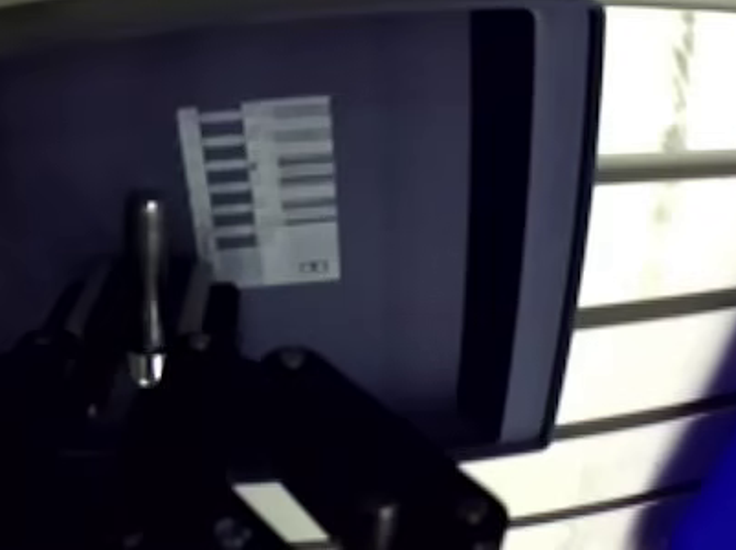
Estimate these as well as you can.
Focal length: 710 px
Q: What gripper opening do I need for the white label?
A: 3.5 cm
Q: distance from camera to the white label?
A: 16.6 cm
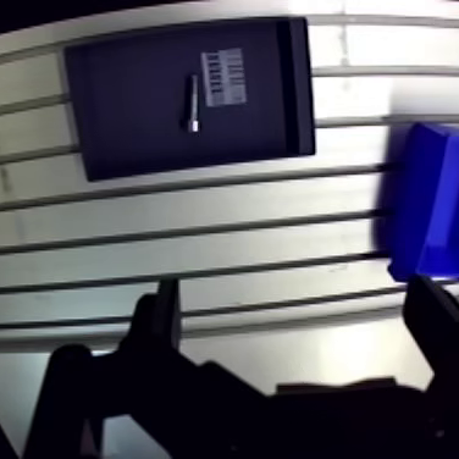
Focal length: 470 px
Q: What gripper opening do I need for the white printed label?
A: 3.6 cm
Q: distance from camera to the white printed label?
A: 39.7 cm
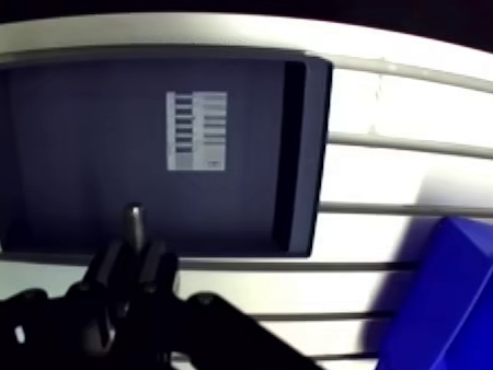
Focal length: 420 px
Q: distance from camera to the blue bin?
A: 25.5 cm
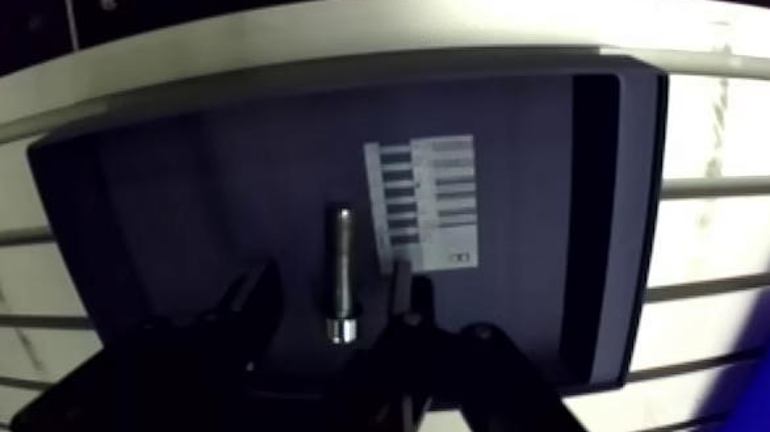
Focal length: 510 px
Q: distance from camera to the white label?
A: 16.7 cm
